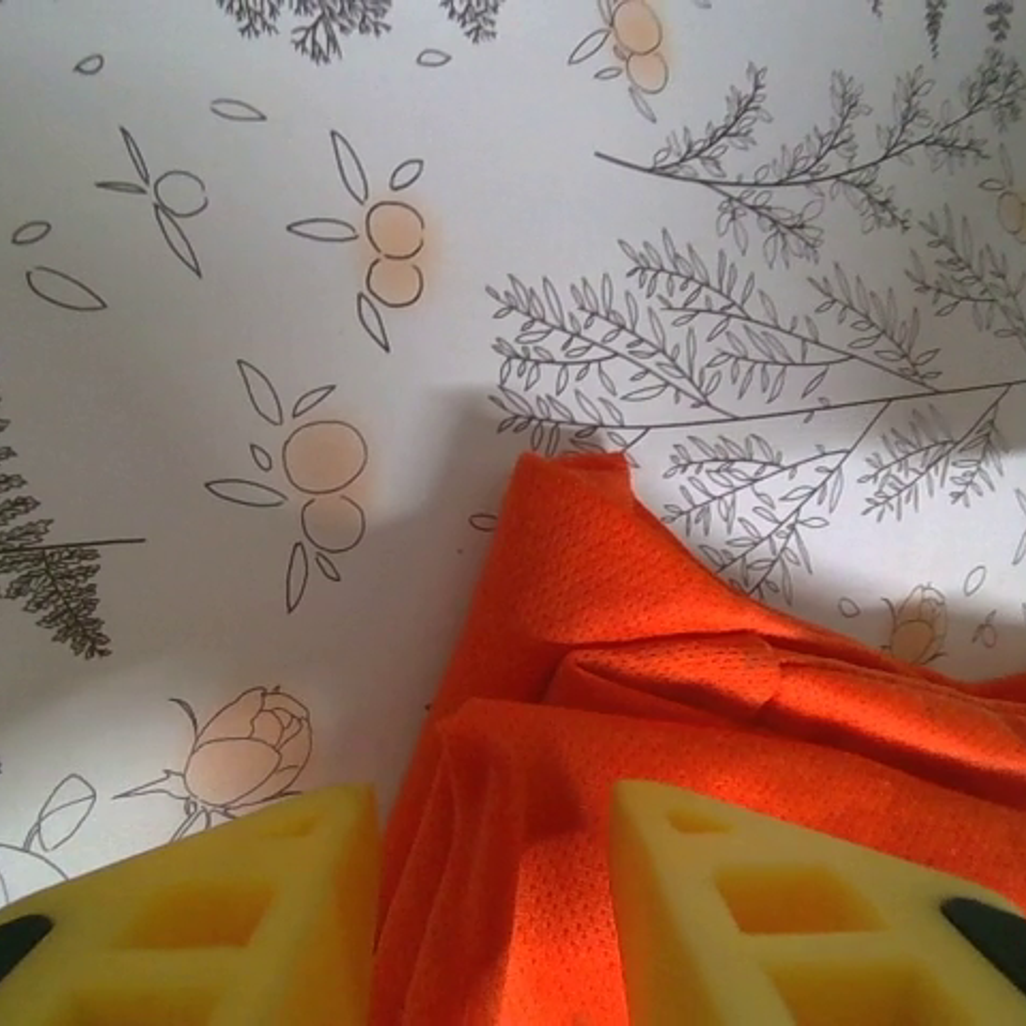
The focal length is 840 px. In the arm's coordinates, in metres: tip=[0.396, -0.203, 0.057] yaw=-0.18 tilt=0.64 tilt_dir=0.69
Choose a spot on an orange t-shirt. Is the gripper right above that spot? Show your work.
Orange t-shirt: pixel (687, 706)
Where the gripper would land: (464, 797)
Offset right in the image ≈ 0.038 m
Offset up in the image ≈ 0.006 m
Image right, in the arm's axes = (cos(yaw), sin(yaw)) = (cos(-0.18), sin(-0.18)) = (0.984, -0.179)
Image up, in the arm's axes = (-sin(yaw), cos(yaw)) = (0.179, 0.984)
Move = offset right · image right + offset up · image up = 0.038 · (0.984, -0.179) + 0.006 · (0.179, 0.984) = (0.038, -0.001) m
Goal = tip + move = (0.396, -0.203) + (0.038, -0.001) = (0.434, -0.204) m
Distance to move = √(0.038² + (-0.001)²) = 0.038 m
Lined up (within 0.02 m)? 0.038 ≥ 0.02, so no
